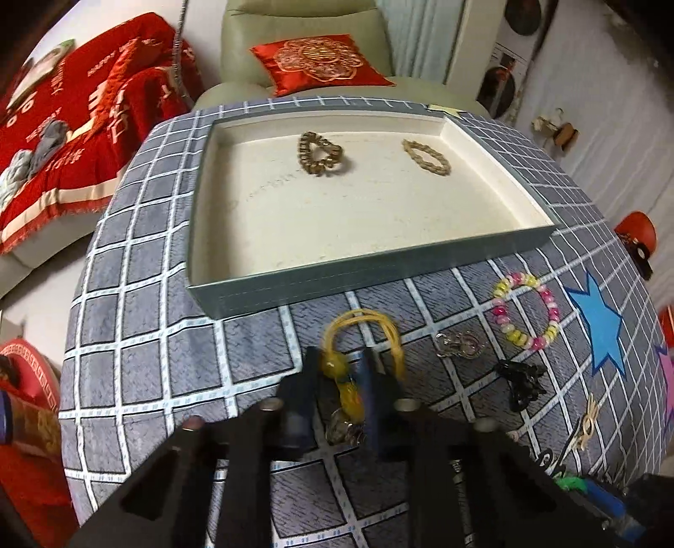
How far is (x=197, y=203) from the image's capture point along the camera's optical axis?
5.53 inches

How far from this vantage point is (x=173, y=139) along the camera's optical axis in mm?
244

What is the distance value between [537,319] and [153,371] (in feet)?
0.853

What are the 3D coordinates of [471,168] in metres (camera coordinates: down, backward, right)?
(-0.140, -0.254, 0.154)

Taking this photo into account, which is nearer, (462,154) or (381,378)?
(381,378)

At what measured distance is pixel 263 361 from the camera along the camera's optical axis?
125mm

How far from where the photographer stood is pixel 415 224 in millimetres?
184

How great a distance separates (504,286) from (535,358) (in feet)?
0.186

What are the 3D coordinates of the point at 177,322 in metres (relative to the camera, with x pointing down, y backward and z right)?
(0.020, -0.131, -0.096)

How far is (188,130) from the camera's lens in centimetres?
25.9

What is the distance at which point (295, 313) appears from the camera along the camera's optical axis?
14.2 cm

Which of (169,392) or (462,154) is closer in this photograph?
(169,392)

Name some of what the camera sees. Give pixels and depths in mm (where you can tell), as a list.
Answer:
- table [139, 337]: 123 mm
- tray [371, 274]: 141 mm
- yellow cord bracelet [362, 332]

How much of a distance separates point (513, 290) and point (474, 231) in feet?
0.192

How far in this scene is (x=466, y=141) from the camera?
0.835 ft

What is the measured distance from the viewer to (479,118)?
407 mm

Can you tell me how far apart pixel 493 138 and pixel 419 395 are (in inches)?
17.94

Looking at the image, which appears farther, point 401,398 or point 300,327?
point 300,327
